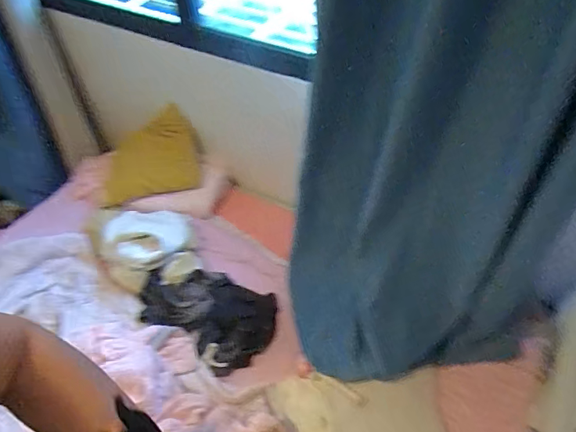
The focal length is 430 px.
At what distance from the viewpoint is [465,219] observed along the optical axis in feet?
3.543

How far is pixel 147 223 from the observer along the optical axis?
1587 millimetres

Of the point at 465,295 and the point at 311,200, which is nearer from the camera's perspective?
the point at 465,295

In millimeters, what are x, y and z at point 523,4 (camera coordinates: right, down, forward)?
(362, -324, 663)

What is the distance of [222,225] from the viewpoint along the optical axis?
161.1 centimetres

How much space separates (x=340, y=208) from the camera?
1.261 m

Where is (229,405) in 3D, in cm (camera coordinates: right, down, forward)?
(-16.7, 53.8, 122.5)

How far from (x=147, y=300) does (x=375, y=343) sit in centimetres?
75.0

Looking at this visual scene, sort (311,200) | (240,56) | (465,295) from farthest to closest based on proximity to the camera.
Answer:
(240,56) → (311,200) → (465,295)

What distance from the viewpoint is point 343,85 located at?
103.2 cm

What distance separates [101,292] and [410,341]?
1025 millimetres

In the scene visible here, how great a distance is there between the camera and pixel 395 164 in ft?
3.598

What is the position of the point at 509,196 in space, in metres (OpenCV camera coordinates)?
(0.518, -0.045, 1.009)

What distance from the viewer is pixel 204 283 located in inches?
57.83

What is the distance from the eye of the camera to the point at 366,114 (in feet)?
3.349

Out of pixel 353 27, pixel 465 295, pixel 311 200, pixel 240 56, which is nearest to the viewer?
pixel 353 27

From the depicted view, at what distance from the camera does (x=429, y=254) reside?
3.749ft

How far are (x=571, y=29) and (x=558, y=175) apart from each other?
1.061 feet

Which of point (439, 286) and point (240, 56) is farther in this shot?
point (240, 56)

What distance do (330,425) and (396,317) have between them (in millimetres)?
338

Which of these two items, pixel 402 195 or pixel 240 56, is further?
pixel 240 56

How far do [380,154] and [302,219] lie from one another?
37.1 centimetres

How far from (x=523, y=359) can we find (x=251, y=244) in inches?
37.84
